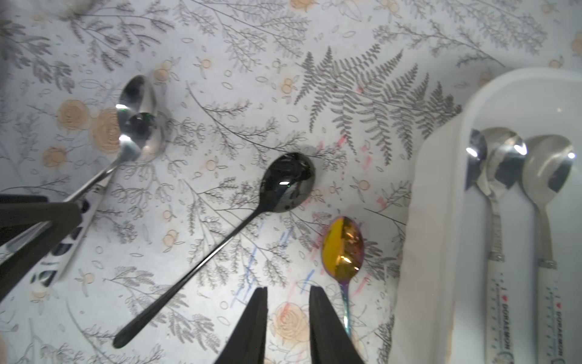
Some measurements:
Were the silver spoon located at x=506, y=146 and the black spoon located at x=289, y=175 swapped, would the camera then see the black spoon located at x=289, y=175 to the left or right of the silver spoon located at x=506, y=146? Answer: right
Taking image rows numbered from the bottom, is the row of the gold spoon located at x=342, y=251 minus the row of the black spoon located at x=289, y=175 positive or negative? Answer: negative
Asked which side of the white printed handle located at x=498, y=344 the gold spoon located at x=342, y=251 is on, which answer would be a lie, left or right? Answer: right
Should the camera pan right to bring the white printed handle to the centre of the shot? Answer: yes
With left and right reversed by mistake, which of the gold spoon located at x=342, y=251 or the silver spoon located at x=506, y=146 would be picked as 'the one on the left'? Answer: the silver spoon
